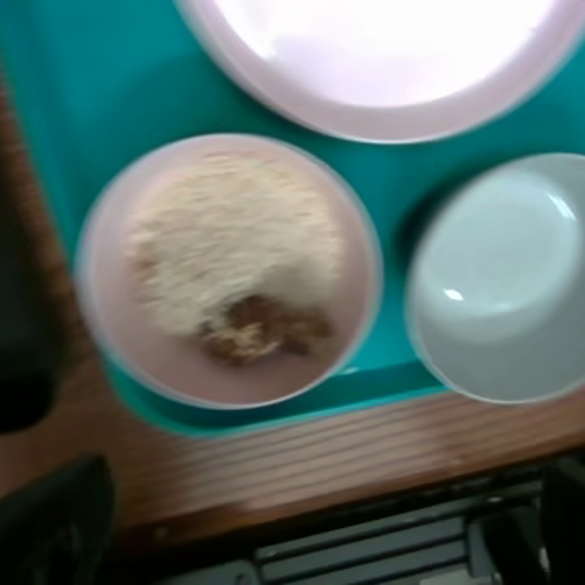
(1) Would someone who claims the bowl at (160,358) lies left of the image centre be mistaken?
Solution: No.
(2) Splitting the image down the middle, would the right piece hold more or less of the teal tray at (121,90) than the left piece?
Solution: Less.
